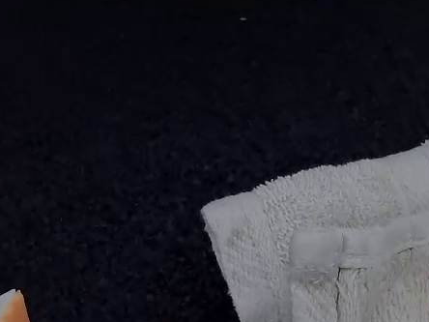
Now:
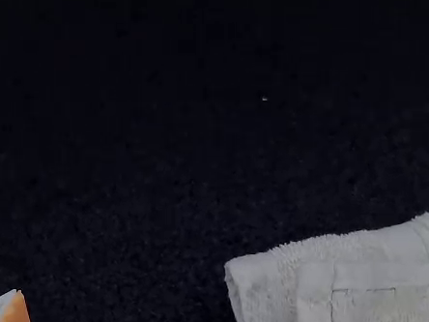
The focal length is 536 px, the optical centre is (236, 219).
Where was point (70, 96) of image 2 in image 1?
[26, 38]
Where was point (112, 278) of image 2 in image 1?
[81, 236]
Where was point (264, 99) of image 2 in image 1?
[243, 18]
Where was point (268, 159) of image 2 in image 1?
[251, 83]
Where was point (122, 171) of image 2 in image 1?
[86, 112]
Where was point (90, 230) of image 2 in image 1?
[53, 183]
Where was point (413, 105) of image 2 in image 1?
[411, 19]
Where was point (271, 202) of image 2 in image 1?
[258, 133]
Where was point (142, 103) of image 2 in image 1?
[105, 36]
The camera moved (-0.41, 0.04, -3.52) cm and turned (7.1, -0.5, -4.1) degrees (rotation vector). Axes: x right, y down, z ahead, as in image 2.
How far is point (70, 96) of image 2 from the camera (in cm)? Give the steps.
Same point in image 1: (26, 38)
Lens distortion: too large to triangulate
Estimated depth ~ 28.1 cm
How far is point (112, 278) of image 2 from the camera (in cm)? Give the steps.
Same point in image 1: (81, 236)
Lens distortion: too large to triangulate
Estimated depth ~ 23.3 cm
